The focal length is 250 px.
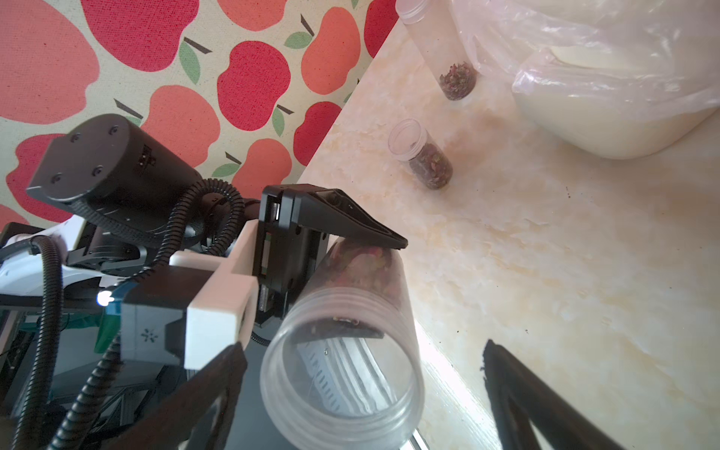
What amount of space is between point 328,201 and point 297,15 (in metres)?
0.562

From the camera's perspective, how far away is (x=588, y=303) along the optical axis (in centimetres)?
27.4

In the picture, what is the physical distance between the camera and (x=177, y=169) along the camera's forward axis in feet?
0.509

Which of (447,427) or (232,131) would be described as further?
(232,131)

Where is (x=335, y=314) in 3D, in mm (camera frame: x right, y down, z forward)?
(-10, 35, 97)

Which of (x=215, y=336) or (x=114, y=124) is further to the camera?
(x=114, y=124)

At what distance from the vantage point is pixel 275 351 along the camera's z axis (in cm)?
9.6

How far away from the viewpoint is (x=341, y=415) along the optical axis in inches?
3.95

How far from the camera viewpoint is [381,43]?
0.685m

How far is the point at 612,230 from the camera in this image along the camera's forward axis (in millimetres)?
277

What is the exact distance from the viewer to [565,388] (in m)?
0.267

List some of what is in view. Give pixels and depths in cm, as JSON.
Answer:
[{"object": "jar", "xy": [350, 311], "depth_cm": 9.7}]

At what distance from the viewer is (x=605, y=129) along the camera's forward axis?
245mm

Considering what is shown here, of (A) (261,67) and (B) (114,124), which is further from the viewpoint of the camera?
(A) (261,67)

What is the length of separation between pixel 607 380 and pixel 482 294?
13.3cm

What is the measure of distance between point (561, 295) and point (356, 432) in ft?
0.984

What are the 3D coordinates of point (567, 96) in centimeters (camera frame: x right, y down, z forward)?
(15.9, -8.7, 19.4)

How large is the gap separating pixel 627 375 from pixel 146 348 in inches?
15.10
